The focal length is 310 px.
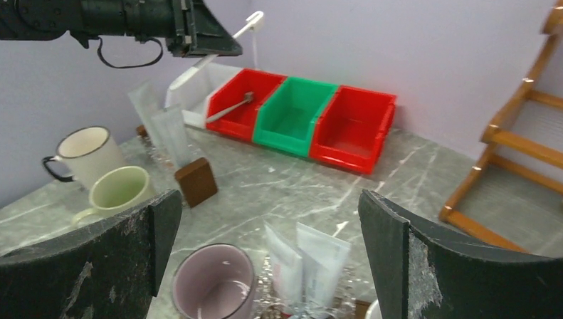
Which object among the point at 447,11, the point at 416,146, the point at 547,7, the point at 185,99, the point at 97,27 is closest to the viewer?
the point at 97,27

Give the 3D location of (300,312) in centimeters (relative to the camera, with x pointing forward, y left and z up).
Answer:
(31.4, -2.0, -15.6)

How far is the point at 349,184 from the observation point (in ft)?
1.831

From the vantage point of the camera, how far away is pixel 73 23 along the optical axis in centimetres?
32.1

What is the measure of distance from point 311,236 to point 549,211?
45.0cm

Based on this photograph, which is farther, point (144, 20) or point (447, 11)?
point (447, 11)

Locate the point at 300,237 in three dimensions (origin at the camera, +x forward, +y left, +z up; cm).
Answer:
(27.4, -1.6, -6.9)

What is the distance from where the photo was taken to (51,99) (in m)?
0.580

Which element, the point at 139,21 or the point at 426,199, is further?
the point at 426,199

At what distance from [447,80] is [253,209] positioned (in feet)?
1.351

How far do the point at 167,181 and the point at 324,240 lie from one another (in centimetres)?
42.2

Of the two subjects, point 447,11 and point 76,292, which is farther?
point 447,11

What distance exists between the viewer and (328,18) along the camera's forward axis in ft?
2.172

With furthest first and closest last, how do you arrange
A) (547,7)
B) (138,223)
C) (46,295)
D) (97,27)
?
1. (547,7)
2. (97,27)
3. (138,223)
4. (46,295)

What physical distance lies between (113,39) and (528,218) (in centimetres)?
80.4

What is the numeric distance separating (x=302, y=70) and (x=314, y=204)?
40.7cm

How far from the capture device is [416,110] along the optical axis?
621mm

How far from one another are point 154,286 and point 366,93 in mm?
584

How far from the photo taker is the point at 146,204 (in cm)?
11.7

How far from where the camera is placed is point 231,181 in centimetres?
58.3

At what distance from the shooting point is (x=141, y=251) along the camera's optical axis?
10.8 centimetres

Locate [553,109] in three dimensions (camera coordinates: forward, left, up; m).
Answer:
(0.436, -0.388, 0.072)

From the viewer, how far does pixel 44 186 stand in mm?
614
